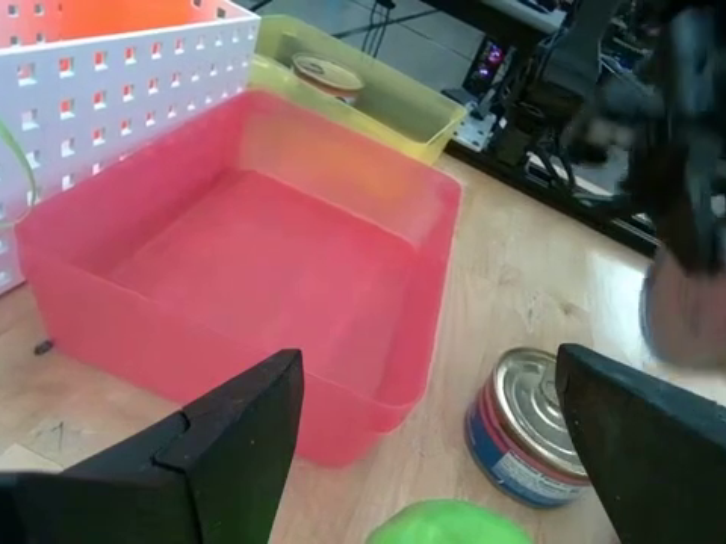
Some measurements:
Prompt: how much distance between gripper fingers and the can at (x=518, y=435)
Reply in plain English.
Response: Around 16.6 cm, I'd say.

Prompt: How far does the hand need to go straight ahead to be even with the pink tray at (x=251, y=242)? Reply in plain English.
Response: Roughly 24.4 cm ahead of the tips.

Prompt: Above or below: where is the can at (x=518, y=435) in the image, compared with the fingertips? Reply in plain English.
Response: In the image, the can at (x=518, y=435) is below the fingertips.

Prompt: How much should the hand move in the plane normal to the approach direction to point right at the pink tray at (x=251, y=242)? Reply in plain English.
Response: Go 10.5 cm left and 4.1 cm down.

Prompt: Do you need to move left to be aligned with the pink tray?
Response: yes

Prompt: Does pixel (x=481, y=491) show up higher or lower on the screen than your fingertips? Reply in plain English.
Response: In the frame, pixel (x=481, y=491) appears lower than the fingertips.

